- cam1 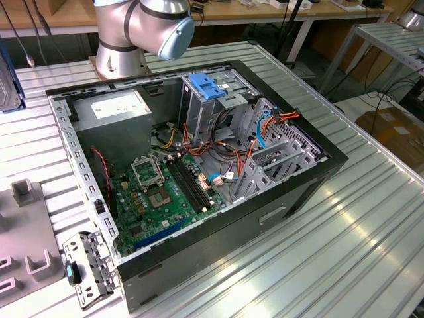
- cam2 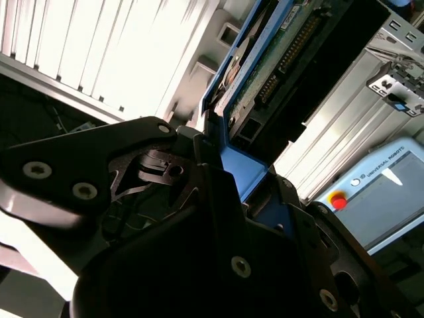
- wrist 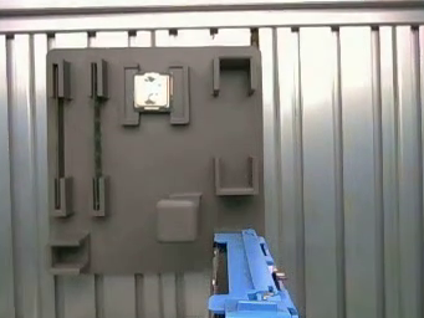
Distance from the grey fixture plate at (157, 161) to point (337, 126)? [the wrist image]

About 17.8 cm

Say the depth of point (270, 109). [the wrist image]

About 47.8 cm

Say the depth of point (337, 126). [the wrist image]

About 47.8 cm

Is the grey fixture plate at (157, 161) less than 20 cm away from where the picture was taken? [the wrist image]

No

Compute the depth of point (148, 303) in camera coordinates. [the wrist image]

About 48.2 cm

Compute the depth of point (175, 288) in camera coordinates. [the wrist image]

About 48.2 cm

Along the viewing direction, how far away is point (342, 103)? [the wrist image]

About 47.8 cm

